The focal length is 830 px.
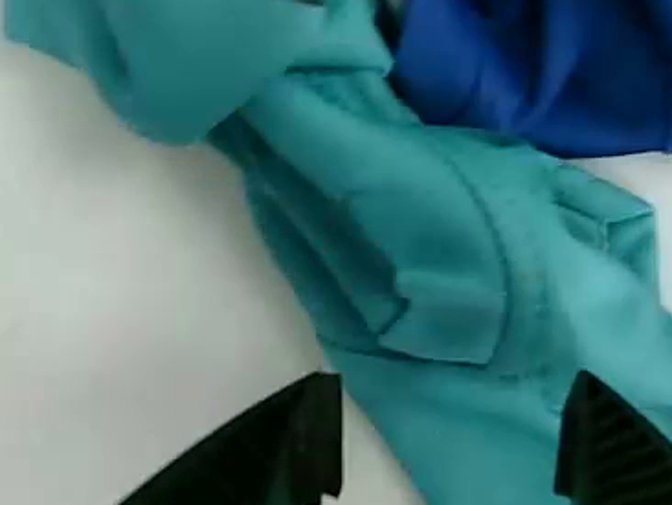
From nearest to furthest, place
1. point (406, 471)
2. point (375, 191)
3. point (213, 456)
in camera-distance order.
1. point (213, 456)
2. point (375, 191)
3. point (406, 471)

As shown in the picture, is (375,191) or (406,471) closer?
(375,191)

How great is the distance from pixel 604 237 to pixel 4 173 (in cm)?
14.6

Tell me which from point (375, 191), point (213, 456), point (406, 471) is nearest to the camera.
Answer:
point (213, 456)

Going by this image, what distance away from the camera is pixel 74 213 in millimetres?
207

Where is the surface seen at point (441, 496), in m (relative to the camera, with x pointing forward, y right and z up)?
(0.171, 0.022, -0.051)

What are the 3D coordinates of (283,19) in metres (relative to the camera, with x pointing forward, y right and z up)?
(0.117, -0.007, 0.032)

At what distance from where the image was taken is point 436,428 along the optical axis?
6.69 inches

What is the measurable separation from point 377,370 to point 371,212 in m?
0.041

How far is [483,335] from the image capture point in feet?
0.510

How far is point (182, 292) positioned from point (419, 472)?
70 millimetres

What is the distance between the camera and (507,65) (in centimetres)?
15.9

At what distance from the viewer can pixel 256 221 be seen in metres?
0.189

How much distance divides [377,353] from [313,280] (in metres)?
0.021

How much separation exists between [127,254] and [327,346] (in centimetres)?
5.7

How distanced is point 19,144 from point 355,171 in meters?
0.106

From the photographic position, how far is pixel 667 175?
167 mm

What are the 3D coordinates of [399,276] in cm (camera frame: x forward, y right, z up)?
(15.2, 1.2, -0.4)

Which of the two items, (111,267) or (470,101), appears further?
(111,267)

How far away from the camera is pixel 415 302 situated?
15.3cm

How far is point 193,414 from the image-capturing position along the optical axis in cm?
19.7

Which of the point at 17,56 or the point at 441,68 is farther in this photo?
the point at 17,56

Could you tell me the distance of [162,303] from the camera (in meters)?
0.200
